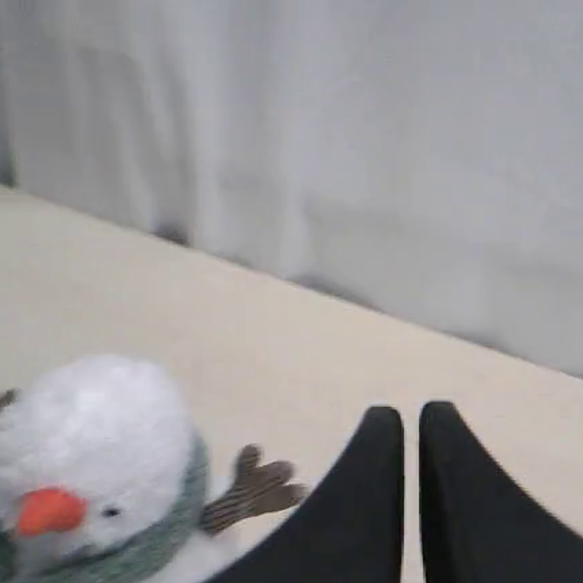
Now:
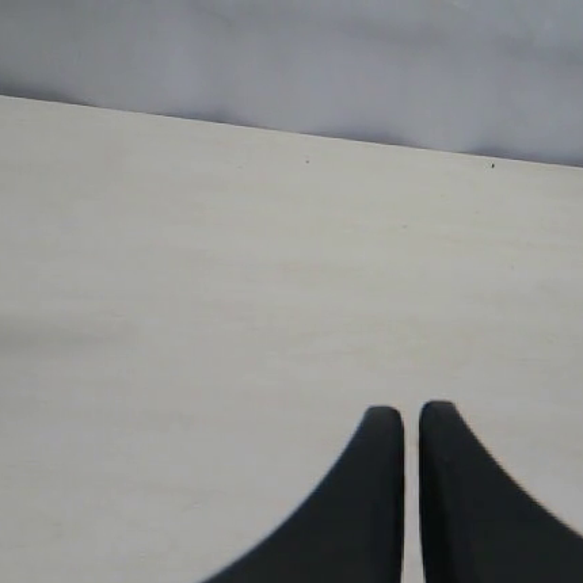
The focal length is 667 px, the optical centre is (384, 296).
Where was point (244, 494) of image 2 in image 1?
out of view
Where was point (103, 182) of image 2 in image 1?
hidden
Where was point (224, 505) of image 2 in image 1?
out of view
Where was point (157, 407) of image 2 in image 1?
out of view
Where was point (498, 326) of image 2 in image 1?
out of view
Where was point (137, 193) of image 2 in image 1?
hidden
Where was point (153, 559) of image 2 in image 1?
out of view
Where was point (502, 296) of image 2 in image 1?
out of view
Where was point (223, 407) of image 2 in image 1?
out of view
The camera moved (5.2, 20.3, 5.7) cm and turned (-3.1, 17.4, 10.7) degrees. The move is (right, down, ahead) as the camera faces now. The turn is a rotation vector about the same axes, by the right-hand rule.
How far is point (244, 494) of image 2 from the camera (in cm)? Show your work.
In image 1: out of view, so can't triangulate
Depth ≈ 32.2 cm
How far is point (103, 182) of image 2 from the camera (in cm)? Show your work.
In image 1: hidden, so can't triangulate
Depth ≈ 54.3 cm
